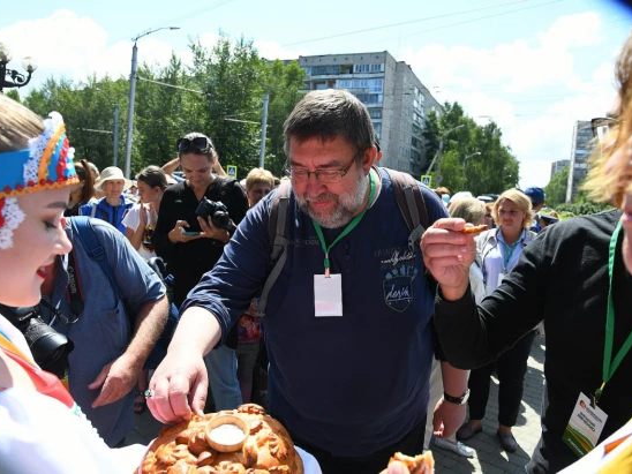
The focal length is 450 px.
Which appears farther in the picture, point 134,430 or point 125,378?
point 134,430

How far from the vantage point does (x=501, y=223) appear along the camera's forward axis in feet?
16.8

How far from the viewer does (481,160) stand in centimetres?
7008

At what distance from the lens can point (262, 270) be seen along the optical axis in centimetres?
204

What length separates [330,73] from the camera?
80.0 m

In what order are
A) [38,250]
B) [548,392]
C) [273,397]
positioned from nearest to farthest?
[38,250] < [548,392] < [273,397]

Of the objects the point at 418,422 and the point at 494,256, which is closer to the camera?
the point at 418,422

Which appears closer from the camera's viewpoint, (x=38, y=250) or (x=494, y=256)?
(x=38, y=250)

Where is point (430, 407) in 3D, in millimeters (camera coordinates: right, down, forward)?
(712, 1061, 2817)

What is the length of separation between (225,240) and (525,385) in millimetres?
4678

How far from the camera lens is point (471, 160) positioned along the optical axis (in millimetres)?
69775

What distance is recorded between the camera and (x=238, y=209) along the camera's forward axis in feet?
13.6

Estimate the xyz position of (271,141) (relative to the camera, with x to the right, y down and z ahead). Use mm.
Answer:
(-4000, -8600, 40206)

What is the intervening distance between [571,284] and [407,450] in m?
1.05

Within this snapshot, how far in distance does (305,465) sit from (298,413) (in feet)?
2.28

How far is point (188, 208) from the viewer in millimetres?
4075

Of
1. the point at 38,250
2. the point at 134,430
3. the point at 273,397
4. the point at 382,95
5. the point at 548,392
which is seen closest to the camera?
the point at 38,250

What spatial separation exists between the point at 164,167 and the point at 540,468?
6.38m

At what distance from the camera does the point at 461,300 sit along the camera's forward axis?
1.59 meters

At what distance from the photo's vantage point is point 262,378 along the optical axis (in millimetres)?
4661

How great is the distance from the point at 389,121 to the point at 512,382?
239ft

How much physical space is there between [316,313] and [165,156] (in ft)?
119

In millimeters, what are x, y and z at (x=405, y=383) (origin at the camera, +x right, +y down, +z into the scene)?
(388, 637, 1966)
